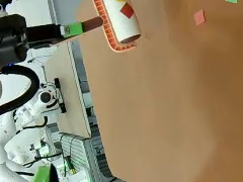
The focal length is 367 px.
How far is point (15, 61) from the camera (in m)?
0.66
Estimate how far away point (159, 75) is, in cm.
74.4
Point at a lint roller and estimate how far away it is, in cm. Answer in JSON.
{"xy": [114, 16], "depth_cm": 65.2}
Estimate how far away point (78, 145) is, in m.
2.56
